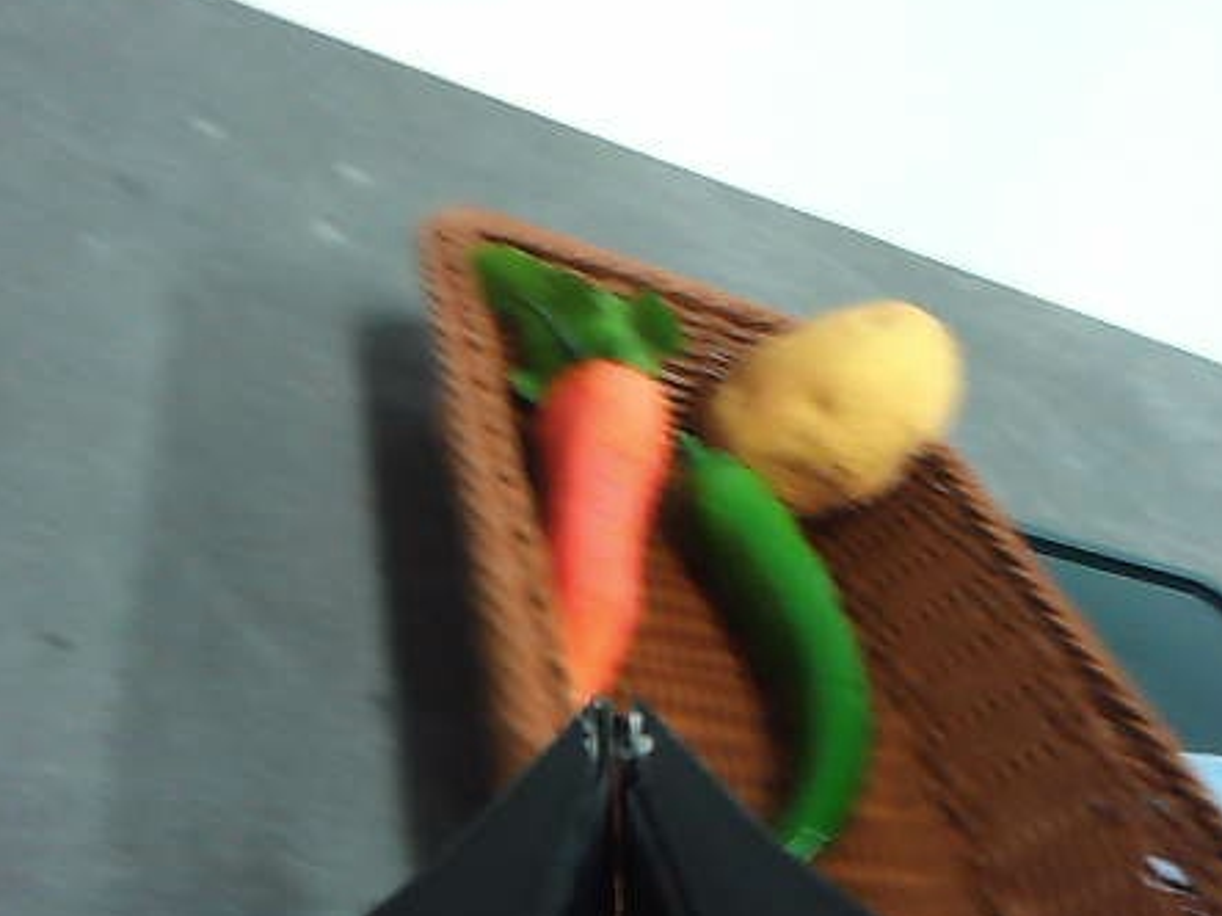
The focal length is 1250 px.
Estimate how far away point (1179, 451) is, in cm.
78.6
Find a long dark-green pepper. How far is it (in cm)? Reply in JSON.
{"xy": [787, 630], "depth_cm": 35.0}
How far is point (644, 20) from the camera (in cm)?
76.3
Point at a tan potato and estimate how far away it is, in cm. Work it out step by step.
Pixel: (837, 401)
Edge pixels: (783, 328), (906, 471)
Apparent size = sqrt((906 - 783)^2 + (471 - 328)^2) = 189 px
Real size: about 6.4 cm
Depth = focal length * real size / apparent size = 1250 * 6.4 / 189 = 42.3 cm
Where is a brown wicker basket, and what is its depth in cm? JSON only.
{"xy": [1010, 771], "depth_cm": 34.9}
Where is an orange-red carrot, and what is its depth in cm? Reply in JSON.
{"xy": [602, 506], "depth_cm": 34.8}
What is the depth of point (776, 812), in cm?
31.8
